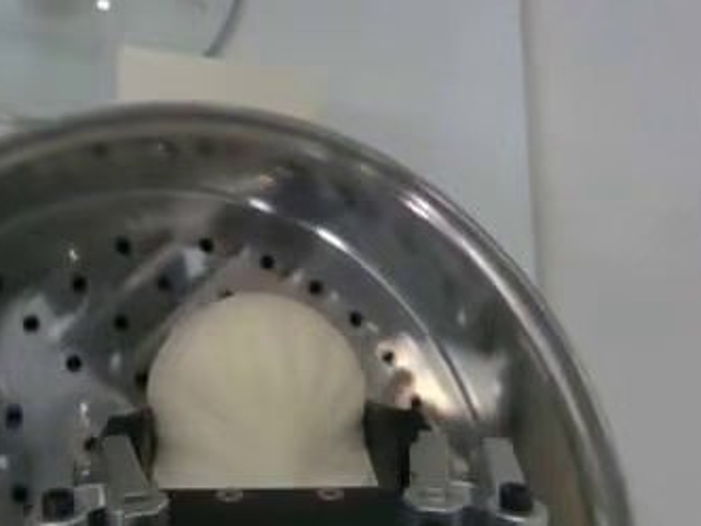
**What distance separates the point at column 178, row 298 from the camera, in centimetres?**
28.2 centimetres

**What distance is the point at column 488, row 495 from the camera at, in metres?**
0.167 metres

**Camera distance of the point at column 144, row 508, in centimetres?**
14.8 centimetres

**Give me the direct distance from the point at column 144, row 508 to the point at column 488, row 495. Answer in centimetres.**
7.8 centimetres

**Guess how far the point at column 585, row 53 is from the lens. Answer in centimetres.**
54.0 centimetres

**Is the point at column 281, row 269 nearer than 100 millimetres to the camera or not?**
No

